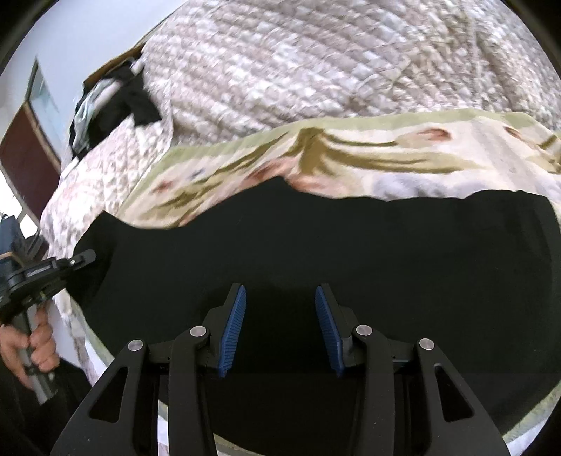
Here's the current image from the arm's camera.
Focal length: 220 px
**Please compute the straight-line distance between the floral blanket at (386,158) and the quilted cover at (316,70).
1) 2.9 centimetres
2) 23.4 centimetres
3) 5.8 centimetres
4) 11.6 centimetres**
2) 23.4 centimetres

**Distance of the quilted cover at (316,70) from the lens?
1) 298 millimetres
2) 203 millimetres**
1) 298 millimetres

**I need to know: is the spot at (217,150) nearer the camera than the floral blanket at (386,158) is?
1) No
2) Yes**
1) No

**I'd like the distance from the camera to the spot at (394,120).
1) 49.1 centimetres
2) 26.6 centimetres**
2) 26.6 centimetres

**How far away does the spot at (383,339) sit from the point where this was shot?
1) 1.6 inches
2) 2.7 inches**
2) 2.7 inches

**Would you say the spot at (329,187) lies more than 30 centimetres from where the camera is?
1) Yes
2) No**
2) No

